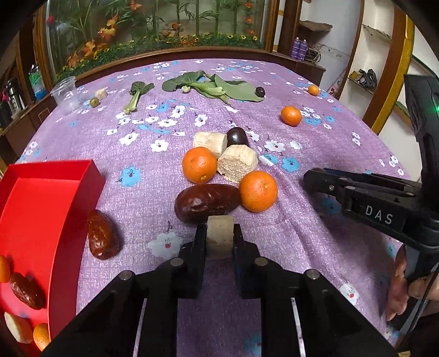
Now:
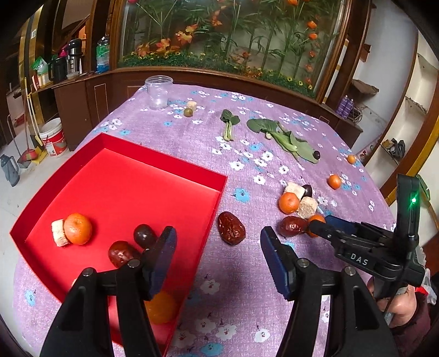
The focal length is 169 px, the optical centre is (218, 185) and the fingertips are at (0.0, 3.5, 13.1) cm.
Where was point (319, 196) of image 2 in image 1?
[268, 140]
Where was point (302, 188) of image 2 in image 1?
[223, 135]
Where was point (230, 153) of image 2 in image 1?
[126, 127]
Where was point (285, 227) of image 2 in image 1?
[182, 207]
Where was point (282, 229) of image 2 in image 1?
[180, 213]
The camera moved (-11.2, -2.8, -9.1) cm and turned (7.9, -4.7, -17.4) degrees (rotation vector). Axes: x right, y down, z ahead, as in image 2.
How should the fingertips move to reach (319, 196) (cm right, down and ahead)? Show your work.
Same point in image 1: (268, 140)
Lens distortion: too large to triangulate
Depth ≈ 29.8 cm
Right of the camera ≈ 20.4 cm
Down from the camera ≈ 2.3 cm
Offset = (right, down, depth) - fingertips = (20.4, 2.3, 29.8) - (0.0, 3.5, 13.1) = (20.4, -1.2, 16.7) cm
Between the fingers? no
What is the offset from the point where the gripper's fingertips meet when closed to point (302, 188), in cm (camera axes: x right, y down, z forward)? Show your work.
Same point in image 1: (223, 135)
Lens distortion: too large to triangulate
Depth ≈ 25.3 cm
Right of the camera ≈ 13.7 cm
Down from the camera ≈ 0.6 cm
Offset = (right, down, depth) - fingertips = (13.7, 0.6, 25.3) - (0.0, 3.5, 13.1) = (13.7, -2.9, 12.2) cm
Between the fingers? no
